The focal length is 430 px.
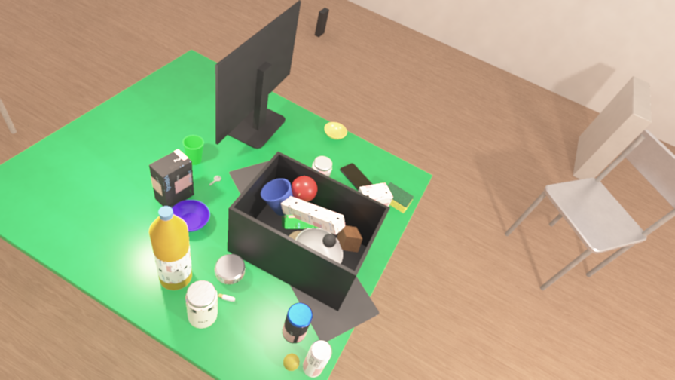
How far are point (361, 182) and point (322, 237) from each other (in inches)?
13.42

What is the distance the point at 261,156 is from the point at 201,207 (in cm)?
32.0

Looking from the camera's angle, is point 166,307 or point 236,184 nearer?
point 166,307

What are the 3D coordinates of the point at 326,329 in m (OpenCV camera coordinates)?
(-0.031, 0.393, 1.202)

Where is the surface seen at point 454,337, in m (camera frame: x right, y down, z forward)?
(0.597, 0.750, 2.165)

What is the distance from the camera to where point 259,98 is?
1.51 meters

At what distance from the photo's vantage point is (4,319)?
70.05 inches

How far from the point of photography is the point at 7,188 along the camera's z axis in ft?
4.15

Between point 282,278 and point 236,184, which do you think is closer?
point 282,278

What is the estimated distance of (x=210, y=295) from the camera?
3.439 feet

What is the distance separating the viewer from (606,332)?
93.71 inches

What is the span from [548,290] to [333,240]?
1780 millimetres

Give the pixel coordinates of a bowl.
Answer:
(192, 214)

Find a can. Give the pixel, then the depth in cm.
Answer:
(230, 268), 121.8 cm

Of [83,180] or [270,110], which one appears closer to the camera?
[83,180]

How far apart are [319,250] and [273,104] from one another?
2.412 ft

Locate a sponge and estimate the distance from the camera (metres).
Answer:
(399, 197), 1.528 metres

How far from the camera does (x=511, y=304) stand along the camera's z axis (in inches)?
93.13

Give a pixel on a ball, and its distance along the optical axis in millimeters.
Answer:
(291, 362), 1084 millimeters

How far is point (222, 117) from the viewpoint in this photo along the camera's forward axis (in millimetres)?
1357

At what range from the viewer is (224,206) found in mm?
1390
